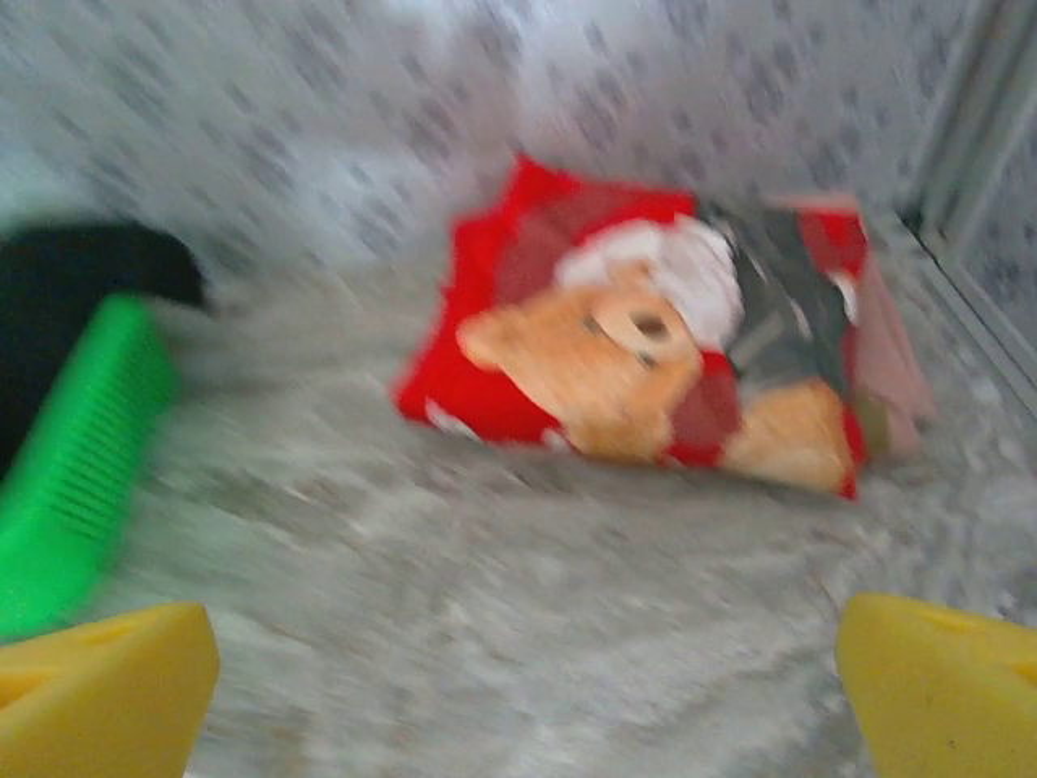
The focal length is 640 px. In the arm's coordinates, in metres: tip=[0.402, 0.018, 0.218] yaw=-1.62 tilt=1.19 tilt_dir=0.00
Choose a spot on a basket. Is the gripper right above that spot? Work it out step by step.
Basket: at (67, 487)
Going straight down, the gripper lands: below the picture
Gap right in the picture ≈ -0.241 m
Gap up in the picture ≈ 0.138 m
Picture right, in the arm's axes = (cos(yaw), sin(yaw)) = (cos(-1.62), sin(-1.62)) = (-0.049, -0.999)
Picture up, in the arm's axes = (-sin(yaw), cos(yaw)) = (0.999, -0.049)
Move = gap right * picture right + gap up * picture up = -0.241 * (-0.049, -0.999) + 0.138 * (0.999, -0.049) = (0.150, 0.234) m
Goal = tip + move = (0.402, 0.018) + (0.150, 0.234) = (0.552, 0.252) m
Distance to move = sqrt(0.150^2 + 0.234^2) = 0.278 m
Lined up (within 0.02 m)? 0.278 >= 0.02, so no
